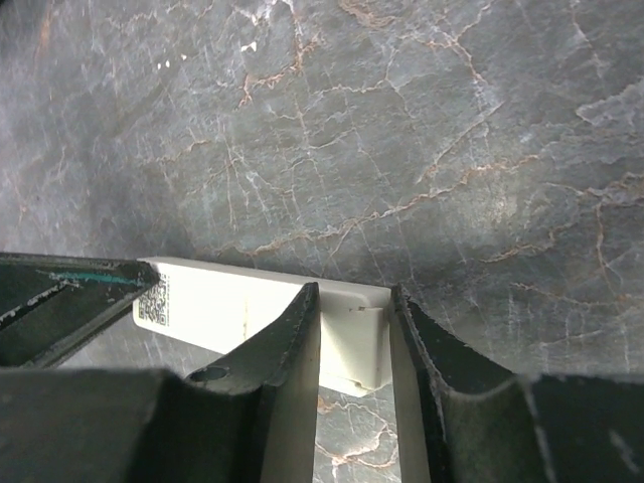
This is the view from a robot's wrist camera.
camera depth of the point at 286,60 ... 0.169 m
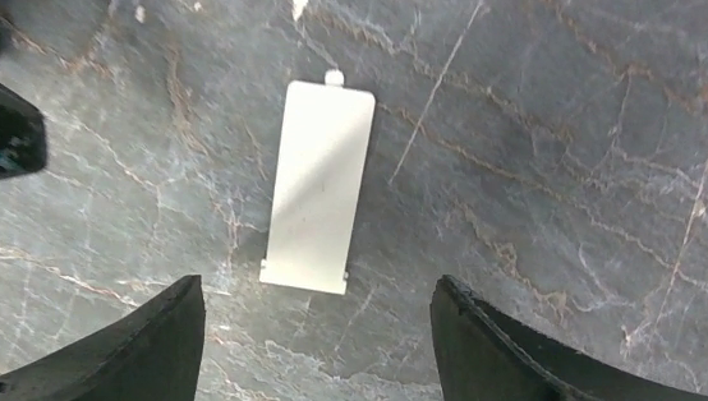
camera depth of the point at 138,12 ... 0.145 m
